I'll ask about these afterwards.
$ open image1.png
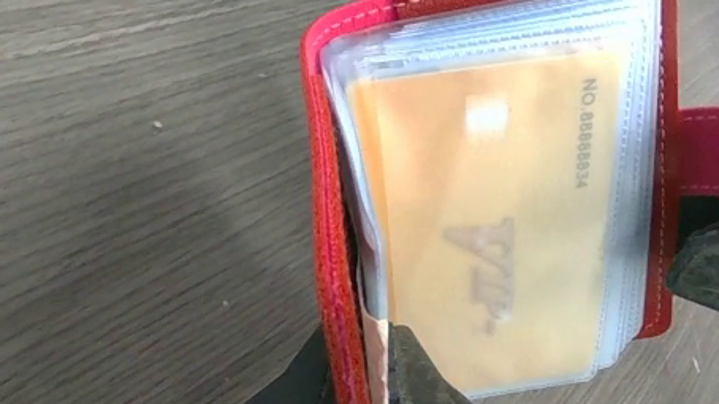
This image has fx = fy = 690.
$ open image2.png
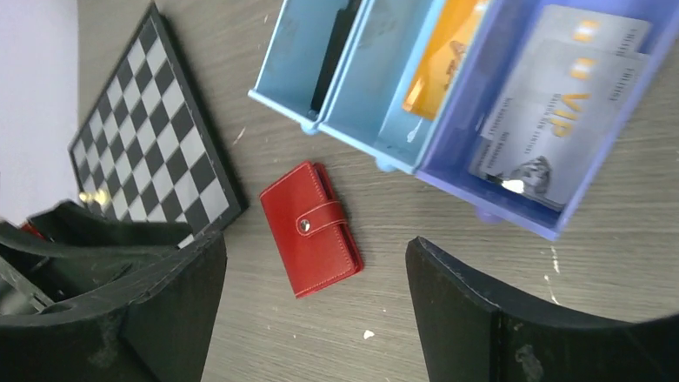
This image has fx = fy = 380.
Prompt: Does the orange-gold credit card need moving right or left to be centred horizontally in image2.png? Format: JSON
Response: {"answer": "left"}

